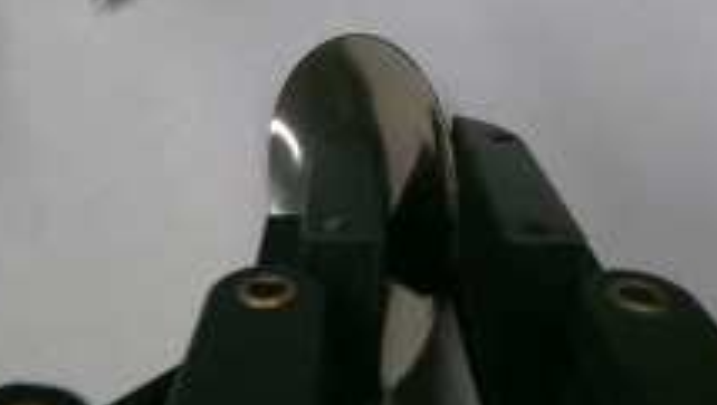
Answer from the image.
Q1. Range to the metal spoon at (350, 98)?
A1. 99 mm

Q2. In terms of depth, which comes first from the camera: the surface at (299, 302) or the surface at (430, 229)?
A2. the surface at (299, 302)

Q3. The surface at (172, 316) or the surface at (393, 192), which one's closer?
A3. the surface at (393, 192)

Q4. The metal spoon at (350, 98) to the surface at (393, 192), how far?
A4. 16 mm

